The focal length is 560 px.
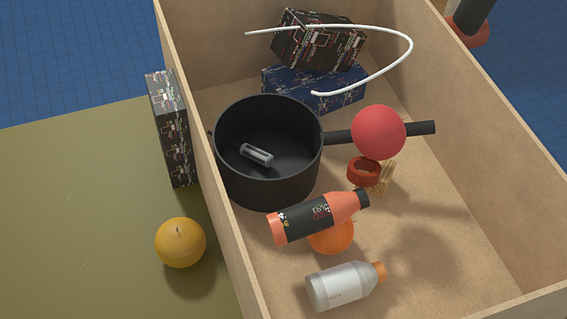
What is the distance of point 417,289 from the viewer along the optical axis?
31.83 inches

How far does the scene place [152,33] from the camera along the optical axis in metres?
2.482

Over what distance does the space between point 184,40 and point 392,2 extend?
35.9 centimetres

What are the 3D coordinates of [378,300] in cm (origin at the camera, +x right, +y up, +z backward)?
(13.6, -20.1, -79.7)

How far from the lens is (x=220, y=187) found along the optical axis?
0.644 metres

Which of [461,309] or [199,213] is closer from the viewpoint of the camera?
[461,309]

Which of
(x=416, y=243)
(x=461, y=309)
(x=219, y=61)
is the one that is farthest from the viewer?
(x=219, y=61)

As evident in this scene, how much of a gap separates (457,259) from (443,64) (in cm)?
29.6

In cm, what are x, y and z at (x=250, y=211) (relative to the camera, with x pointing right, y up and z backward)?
(-5.1, -8.1, -87.7)

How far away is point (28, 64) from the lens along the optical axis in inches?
92.35

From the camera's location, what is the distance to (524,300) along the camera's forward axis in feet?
1.882

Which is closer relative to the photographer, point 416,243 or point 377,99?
point 416,243

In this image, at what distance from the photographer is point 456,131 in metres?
0.867

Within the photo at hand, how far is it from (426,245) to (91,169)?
1.810 ft

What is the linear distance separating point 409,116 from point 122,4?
1.972 m

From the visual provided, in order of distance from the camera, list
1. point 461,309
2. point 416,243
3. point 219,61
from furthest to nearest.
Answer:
point 219,61 > point 416,243 > point 461,309

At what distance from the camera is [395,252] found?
2.763 ft

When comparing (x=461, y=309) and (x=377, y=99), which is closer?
(x=461, y=309)

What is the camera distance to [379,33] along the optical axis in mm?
1033

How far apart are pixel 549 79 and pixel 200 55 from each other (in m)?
1.930

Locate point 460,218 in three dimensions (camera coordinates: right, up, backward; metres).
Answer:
(0.280, -0.093, -0.882)

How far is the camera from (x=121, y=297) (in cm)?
79.1

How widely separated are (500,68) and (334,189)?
1.797 m
